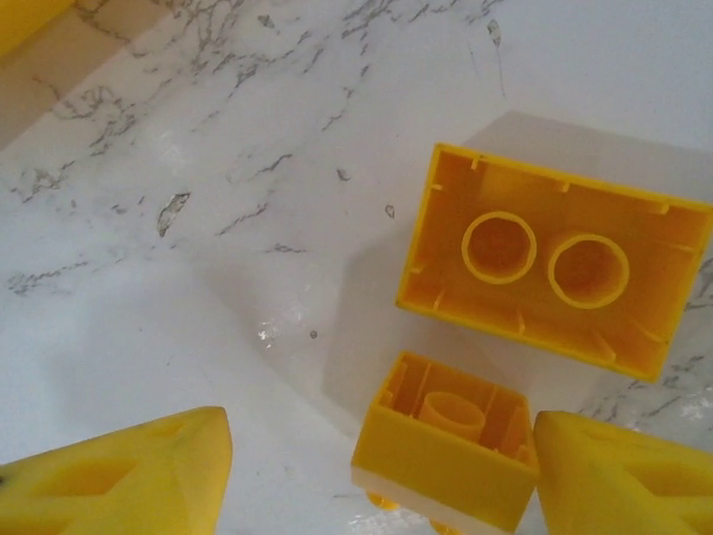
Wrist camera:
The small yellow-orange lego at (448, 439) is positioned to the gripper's right.
